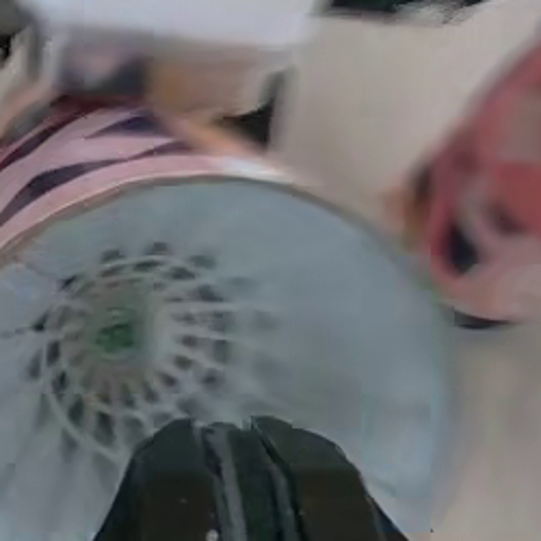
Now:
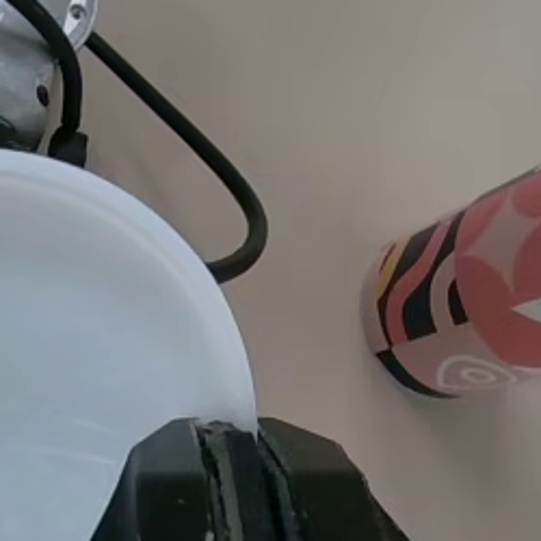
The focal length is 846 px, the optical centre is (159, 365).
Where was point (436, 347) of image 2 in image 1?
[487, 271]
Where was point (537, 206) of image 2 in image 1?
out of view
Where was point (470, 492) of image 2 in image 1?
out of view
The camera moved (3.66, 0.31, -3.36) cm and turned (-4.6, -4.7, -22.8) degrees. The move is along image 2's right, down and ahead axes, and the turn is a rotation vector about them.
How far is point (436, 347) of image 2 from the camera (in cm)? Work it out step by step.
Match in image 1: (487, 271)
Lens distortion: small
With the camera's turn undone = (487, 271) rotated by (4.6, 4.7, 22.8) degrees = (595, 354)
Shift in x = 595 − 436 = 159 px
Pixels from centre = 595 − 159 = 436 px
Depth = (focal length × move right − pixels from centre × move ahead) ÷ shift = (846 × 3.66 − 436 × (-3.36)) ÷ 159 = (3096.36 − (-1464.96)) ÷ 159 = 4561.32 ÷ 159 = 28.7 cm
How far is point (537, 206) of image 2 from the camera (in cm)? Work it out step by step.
Match in image 1: out of view, so can't triangulate
Depth ≈ 23.7 cm
